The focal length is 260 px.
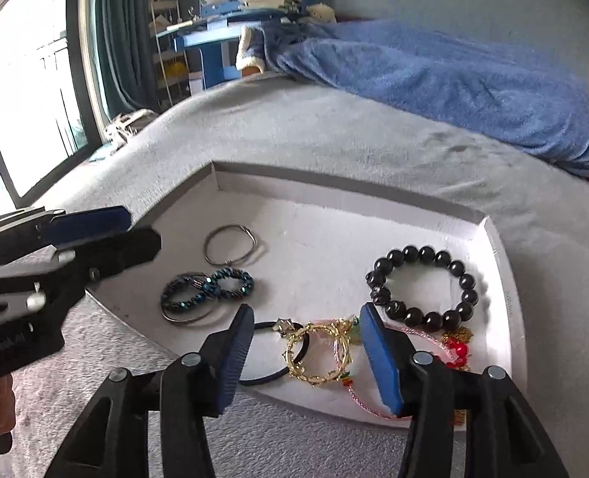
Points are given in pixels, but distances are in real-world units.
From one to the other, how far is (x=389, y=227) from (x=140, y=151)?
40.8cm

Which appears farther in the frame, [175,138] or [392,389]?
[175,138]

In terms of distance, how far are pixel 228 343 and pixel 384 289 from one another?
0.116 metres

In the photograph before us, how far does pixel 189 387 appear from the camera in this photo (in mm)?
61

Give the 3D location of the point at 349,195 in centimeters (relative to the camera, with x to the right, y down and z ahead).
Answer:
(5.0, -4.0, 23.2)

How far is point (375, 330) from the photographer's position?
0.310 ft

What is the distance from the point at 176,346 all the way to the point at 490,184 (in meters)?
0.444

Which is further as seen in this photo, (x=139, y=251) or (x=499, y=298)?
(x=499, y=298)

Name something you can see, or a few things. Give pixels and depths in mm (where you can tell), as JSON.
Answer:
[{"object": "blue beaded bracelet", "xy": [207, 288]}, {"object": "black hair tie", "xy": [274, 356]}, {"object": "gold round hair clip", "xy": [318, 356], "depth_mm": 143}, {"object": "black bead bracelet", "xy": [423, 285]}, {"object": "shallow grey tray", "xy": [501, 274], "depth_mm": 147}]

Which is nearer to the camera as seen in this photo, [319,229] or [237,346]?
[237,346]

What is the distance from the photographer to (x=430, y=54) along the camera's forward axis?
633 millimetres

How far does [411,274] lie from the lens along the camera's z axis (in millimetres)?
185

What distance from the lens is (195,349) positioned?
0.146 m

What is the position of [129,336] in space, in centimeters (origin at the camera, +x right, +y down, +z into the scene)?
(-12.2, 7.0, 15.0)

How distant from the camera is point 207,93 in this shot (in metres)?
0.552

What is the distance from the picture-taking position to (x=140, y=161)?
345 mm

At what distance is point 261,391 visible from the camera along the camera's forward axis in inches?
5.06

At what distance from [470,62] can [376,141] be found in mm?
662
